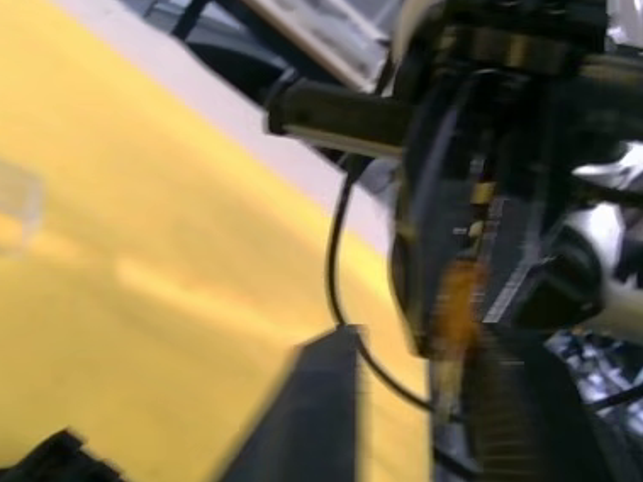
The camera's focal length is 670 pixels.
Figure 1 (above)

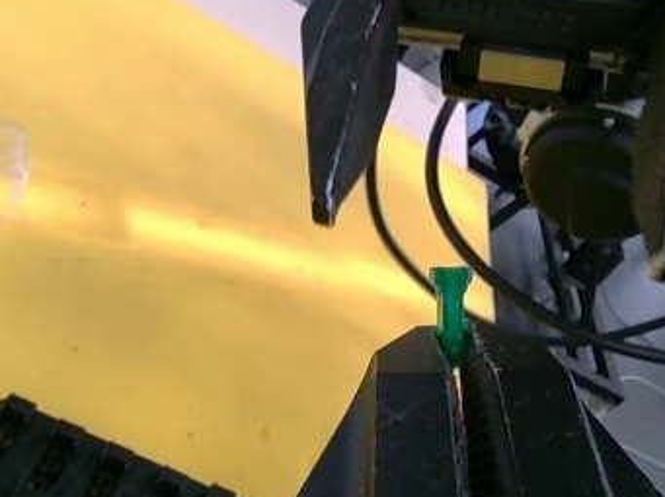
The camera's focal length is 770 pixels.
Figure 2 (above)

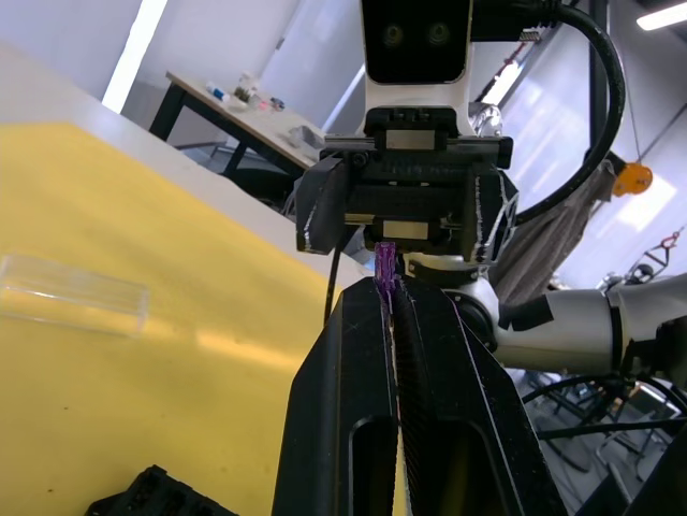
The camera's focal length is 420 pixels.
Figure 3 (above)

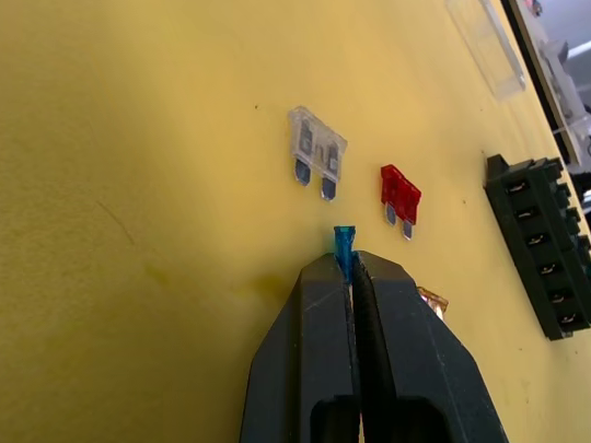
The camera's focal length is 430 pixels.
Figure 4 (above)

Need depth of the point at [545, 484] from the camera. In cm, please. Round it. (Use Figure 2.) 6 cm.
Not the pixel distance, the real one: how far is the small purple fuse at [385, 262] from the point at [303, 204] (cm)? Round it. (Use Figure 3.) 5 cm.
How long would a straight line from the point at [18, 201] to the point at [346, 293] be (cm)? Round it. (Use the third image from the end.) 16 cm.
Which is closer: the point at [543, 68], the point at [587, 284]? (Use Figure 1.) The point at [543, 68].
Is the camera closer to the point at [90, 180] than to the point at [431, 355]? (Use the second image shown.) No.
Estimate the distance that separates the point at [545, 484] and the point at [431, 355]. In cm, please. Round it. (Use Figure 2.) 2 cm.
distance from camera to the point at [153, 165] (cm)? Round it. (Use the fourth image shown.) 7 cm.
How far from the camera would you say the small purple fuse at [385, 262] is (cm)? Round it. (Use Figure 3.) 10 cm.
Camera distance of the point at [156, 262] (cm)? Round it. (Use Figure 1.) 36 cm.
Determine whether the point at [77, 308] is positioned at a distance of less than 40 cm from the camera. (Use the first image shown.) Yes.
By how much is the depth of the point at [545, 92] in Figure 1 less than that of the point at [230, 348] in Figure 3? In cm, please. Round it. 19 cm.
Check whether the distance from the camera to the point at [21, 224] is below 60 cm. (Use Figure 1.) Yes.
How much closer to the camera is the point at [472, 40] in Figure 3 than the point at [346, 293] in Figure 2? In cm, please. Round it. 21 cm.
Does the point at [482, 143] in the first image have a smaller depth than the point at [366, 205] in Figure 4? No.
